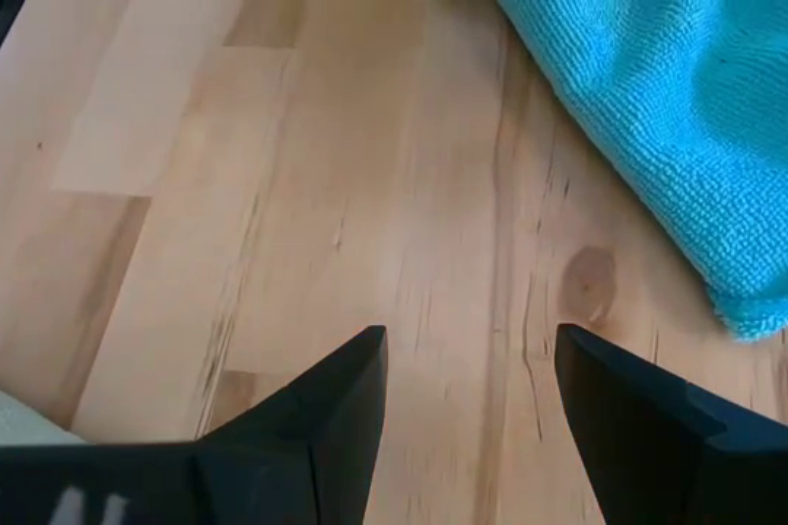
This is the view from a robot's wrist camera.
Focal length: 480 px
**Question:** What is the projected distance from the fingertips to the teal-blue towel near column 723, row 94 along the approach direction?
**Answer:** About 73 millimetres.

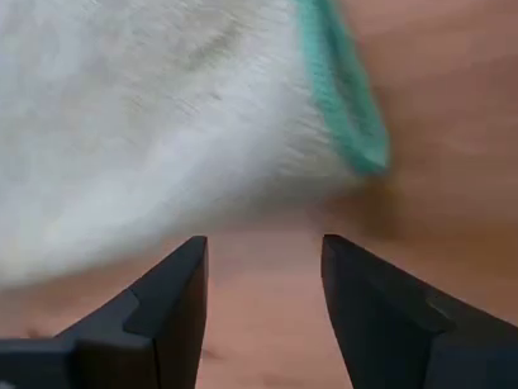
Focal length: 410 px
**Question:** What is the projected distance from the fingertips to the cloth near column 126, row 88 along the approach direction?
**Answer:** About 71 millimetres.

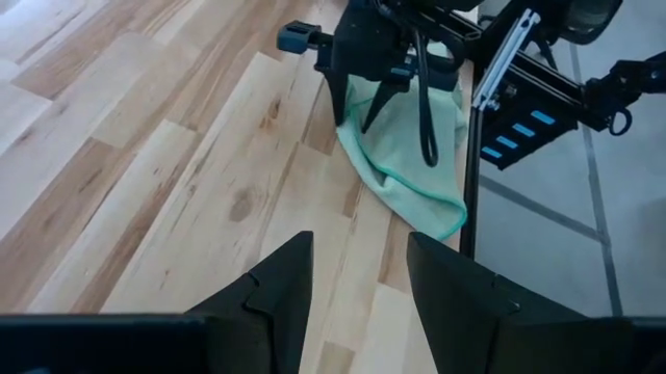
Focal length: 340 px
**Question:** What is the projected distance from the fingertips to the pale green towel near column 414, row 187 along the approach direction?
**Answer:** About 266 millimetres.

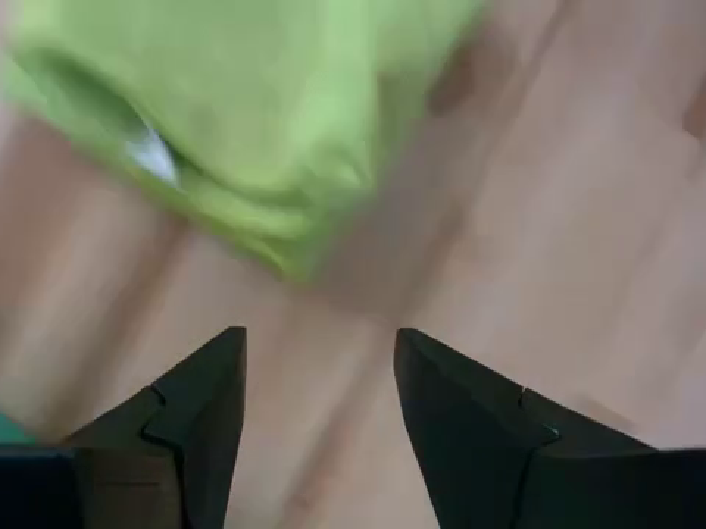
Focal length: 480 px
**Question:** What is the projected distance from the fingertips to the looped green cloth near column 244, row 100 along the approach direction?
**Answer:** About 107 millimetres.

